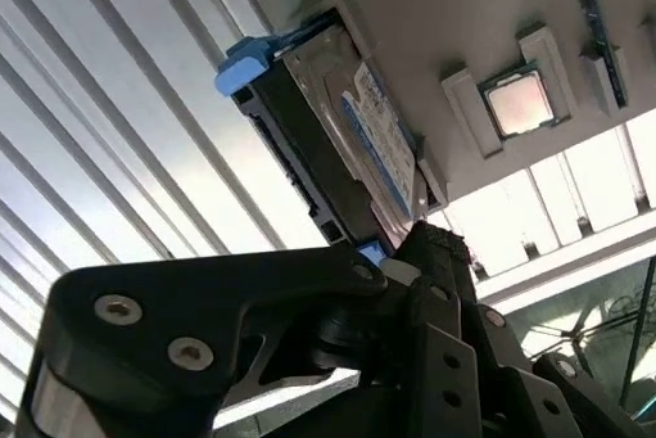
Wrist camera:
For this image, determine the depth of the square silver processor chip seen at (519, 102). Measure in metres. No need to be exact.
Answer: 0.29m
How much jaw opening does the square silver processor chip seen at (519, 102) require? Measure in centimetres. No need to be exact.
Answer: 3cm
